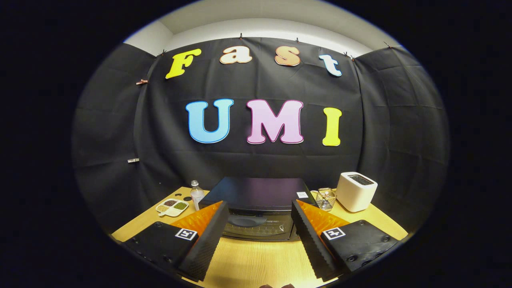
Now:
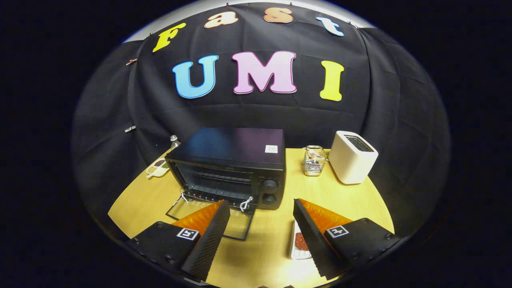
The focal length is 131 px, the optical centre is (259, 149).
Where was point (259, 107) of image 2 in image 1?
[269, 156]
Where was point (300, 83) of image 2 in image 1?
[306, 132]
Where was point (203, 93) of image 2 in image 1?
[217, 139]
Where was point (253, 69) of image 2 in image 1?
[266, 119]
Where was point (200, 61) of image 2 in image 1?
[215, 103]
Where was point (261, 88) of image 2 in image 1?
[273, 139]
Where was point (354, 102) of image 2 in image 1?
[350, 143]
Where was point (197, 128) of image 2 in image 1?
[207, 173]
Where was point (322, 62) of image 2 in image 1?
[324, 109]
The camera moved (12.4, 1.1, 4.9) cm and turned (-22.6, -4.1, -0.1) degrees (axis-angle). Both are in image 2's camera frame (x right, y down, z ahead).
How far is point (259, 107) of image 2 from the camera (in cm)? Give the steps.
Same point in image 1: (269, 156)
Lens distortion: too large to triangulate
Depth ~ 71.0 cm
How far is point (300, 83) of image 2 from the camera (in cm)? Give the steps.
Same point in image 1: (306, 132)
Lens distortion: too large to triangulate
Depth ~ 62.7 cm
